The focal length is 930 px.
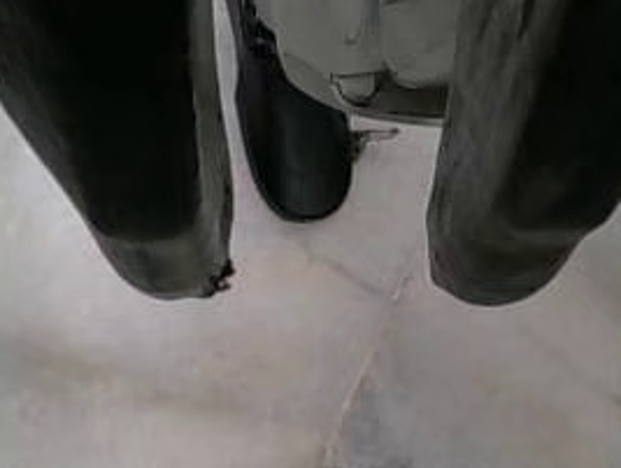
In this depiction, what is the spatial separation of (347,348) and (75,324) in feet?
0.621

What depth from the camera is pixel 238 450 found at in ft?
2.086

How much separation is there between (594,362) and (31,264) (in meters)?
0.406

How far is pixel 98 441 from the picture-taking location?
2.054ft

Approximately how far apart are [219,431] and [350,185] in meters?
0.194

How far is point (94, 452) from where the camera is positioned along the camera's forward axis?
0.625m

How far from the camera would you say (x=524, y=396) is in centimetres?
66.3

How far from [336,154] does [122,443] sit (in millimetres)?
246

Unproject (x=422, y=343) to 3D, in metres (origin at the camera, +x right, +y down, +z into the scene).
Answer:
(0.079, 0.079, 0.658)

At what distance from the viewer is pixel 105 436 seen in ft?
2.057

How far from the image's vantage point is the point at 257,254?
65.1cm

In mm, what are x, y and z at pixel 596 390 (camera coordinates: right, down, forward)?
(209, 114, 669)

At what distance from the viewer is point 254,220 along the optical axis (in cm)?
65.4

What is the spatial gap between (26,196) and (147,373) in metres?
0.145

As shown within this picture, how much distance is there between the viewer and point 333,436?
0.644 m

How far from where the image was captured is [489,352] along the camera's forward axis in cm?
66.3

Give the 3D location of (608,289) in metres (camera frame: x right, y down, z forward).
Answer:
(0.217, 0.041, 0.677)
